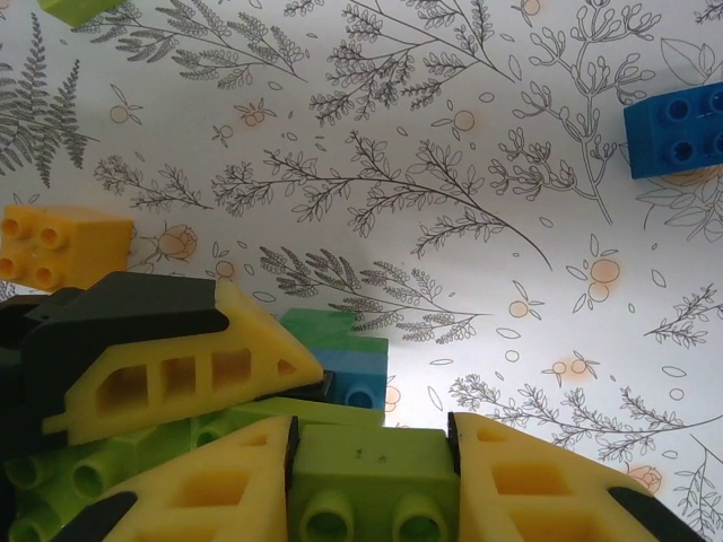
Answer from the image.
Input: Range to the lime-green block located at (367, 465) (centimeters)? Answer in a sentence.
Output: The lime-green block located at (367, 465) is at a depth of 7.9 cm.
Input: Pick the farther one: the blue brick located at (678, 130) or the spot at pixel (373, 449). Answer in a sentence.
Output: For the blue brick located at (678, 130) versus the spot at pixel (373, 449), the deeper object is the blue brick located at (678, 130).
Input: Find the depth of the spot at pixel (475, 352). (Unit: centimeters) Answer in a sentence.
Output: In this image, the depth of the spot at pixel (475, 352) is roughly 21.0 cm.
Input: Please tell me the depth of the spot at pixel (356, 298) as seen from the camera. (Unit: centimeters) Answer in a sentence.
Output: The distance between the lens and the spot at pixel (356, 298) is 21.0 cm.
Input: How far into the scene is the spot at pixel (607, 515), counting from the camera (centimeters)? Answer in a sentence.
Output: The camera is separated from the spot at pixel (607, 515) by 5.6 cm.
Input: How far from the camera would you say the spot at pixel (606, 105) is (centimeters)? Answer in a sentence.
Output: The spot at pixel (606, 105) sits 19.2 cm from the camera.
